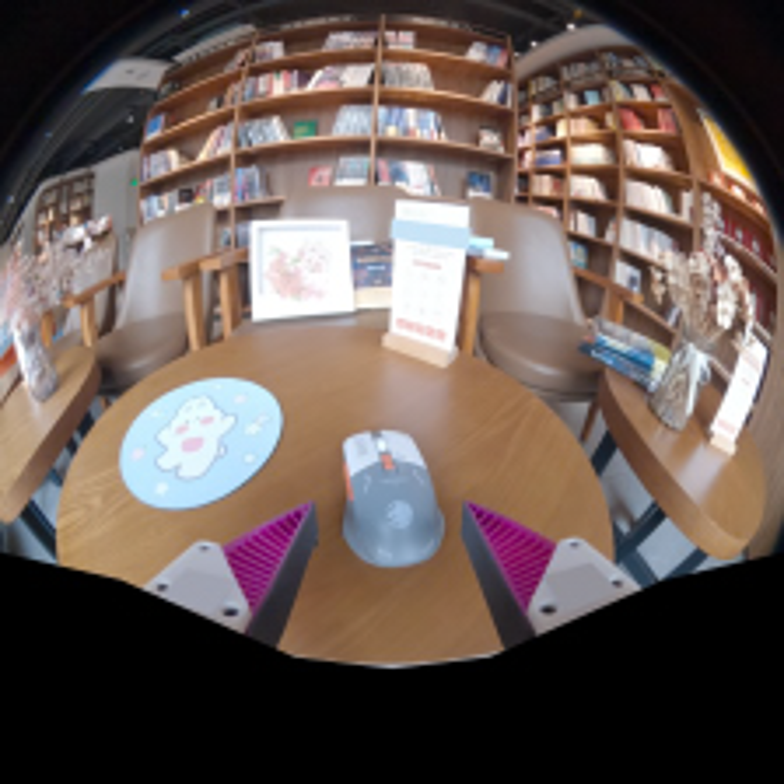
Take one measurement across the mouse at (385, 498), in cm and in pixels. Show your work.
True span ≈ 5.9 cm
Edge pixels: (348, 498), (435, 498)
Apparent span = 435 - 348 = 87 px
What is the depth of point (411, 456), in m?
0.230
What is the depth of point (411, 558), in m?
0.177
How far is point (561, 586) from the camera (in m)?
0.070
